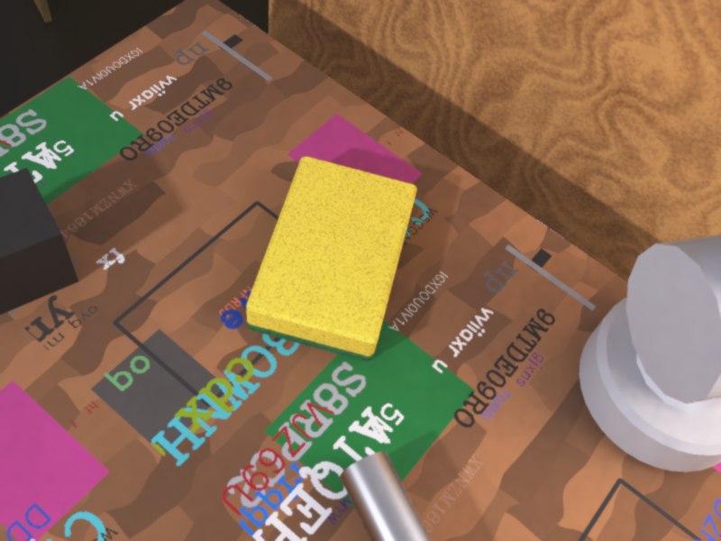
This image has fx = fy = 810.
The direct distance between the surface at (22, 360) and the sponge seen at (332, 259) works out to 17.5 centimeters.
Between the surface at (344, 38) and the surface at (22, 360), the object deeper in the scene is the surface at (344, 38).
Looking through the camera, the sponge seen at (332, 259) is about 45.5 centimeters away.
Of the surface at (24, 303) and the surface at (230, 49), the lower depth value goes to the surface at (24, 303).
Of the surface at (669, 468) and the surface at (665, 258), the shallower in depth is the surface at (665, 258).
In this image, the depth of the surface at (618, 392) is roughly 42.1 centimeters.
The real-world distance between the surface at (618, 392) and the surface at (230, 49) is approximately 34.8 centimeters.
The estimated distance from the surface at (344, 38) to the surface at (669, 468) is 41.7 centimeters.
